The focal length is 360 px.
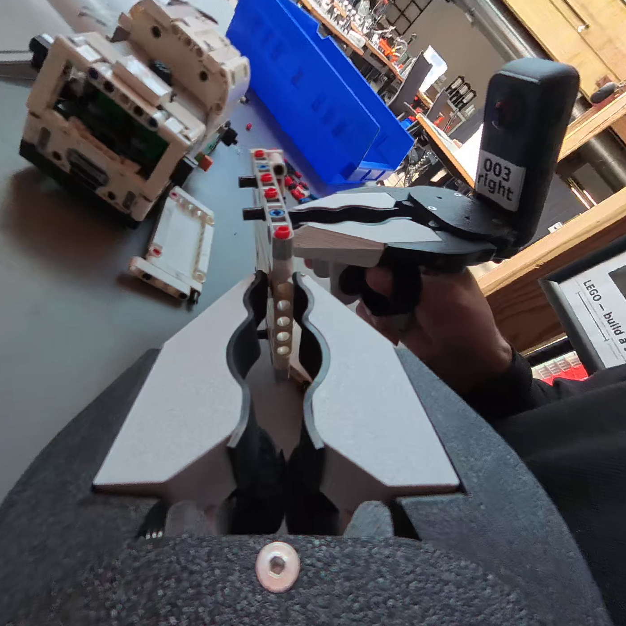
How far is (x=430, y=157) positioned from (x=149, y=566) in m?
3.80

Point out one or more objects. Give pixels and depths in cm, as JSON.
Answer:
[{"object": "blue plastic bin", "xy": [314, 82], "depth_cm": 48.3}, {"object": "cream holed beam", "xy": [282, 324], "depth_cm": 13.8}]

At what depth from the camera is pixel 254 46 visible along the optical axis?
1.655 ft

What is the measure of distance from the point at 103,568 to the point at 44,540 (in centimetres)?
1.4

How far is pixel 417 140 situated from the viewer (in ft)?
9.99

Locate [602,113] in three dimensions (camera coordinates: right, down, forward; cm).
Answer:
(316.9, -220.4, 429.1)

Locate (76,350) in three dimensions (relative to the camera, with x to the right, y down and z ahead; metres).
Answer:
(-0.112, 0.017, 0.160)

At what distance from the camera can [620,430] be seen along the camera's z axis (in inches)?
10.01

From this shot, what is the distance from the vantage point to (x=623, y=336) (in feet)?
1.95

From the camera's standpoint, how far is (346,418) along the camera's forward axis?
7.7 cm

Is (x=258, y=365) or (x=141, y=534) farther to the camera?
(x=258, y=365)

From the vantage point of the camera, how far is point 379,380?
0.289ft

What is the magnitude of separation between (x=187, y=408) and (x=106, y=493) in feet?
0.07

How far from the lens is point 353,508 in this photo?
0.235ft

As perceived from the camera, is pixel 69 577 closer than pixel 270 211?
Yes

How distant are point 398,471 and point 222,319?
0.208 ft

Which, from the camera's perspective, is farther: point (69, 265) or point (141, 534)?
point (69, 265)

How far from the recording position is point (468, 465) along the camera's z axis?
0.07 metres
